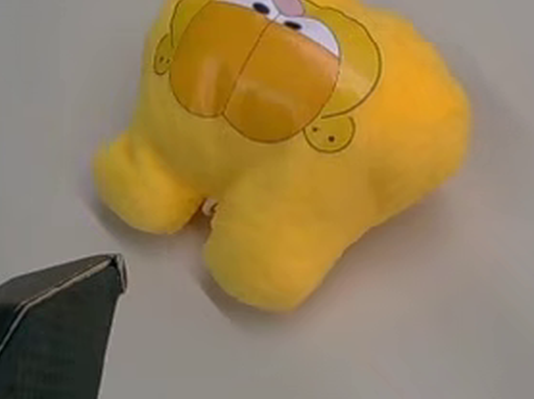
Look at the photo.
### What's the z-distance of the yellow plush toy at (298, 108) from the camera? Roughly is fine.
21 cm

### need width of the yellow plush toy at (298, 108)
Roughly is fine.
9 cm

